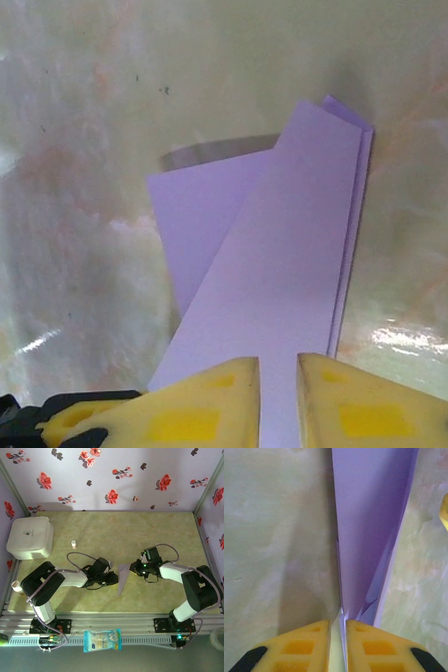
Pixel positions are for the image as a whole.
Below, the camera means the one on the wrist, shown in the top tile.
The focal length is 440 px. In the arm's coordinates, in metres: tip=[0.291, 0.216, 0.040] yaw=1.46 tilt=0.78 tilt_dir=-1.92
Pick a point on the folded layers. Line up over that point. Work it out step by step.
Folded layers: pixel (278, 236)
Where the gripper would land: (352, 324)
Gap right in the picture ~ -0.023 m
Gap up in the picture ~ 0.019 m
Picture right, in the arm's axes = (cos(yaw), sin(yaw)) = (cos(1.46), sin(1.46)) = (0.111, 0.994)
Picture up, in the arm's axes = (-sin(yaw), cos(yaw)) = (-0.994, 0.111)
Move = gap right * picture right + gap up * picture up = -0.023 * (0.111, 0.994) + 0.019 * (-0.994, 0.111) = (-0.021, -0.021) m
Target = tip + move = (0.291, 0.216) + (-0.021, -0.021) = (0.270, 0.195) m
Length of the move = sqrt((-0.021)**2 + (-0.021)**2) = 0.030 m
Lined up before moving (within 0.02 m)? 0.030 >= 0.02, so no
